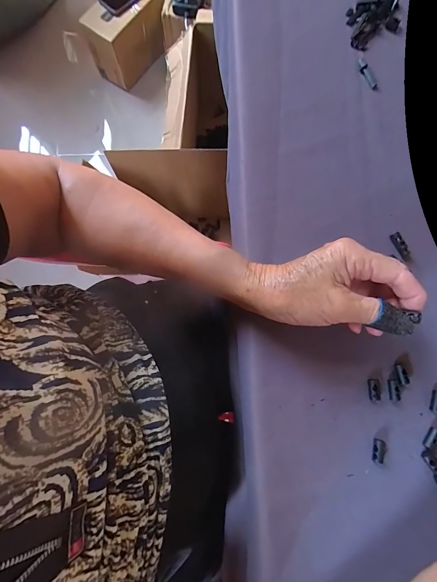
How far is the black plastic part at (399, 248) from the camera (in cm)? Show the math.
Edge pixels: (393, 233), (409, 261)
Actual size ≈ 3.3 cm
Apparent size = √((409 - 393)² + (261 - 233)²) = 32 px
Focal length ≈ 300 px
Depth = focal length × actual size / apparent size = 300 × 3.3 / 32 = 30.9 cm
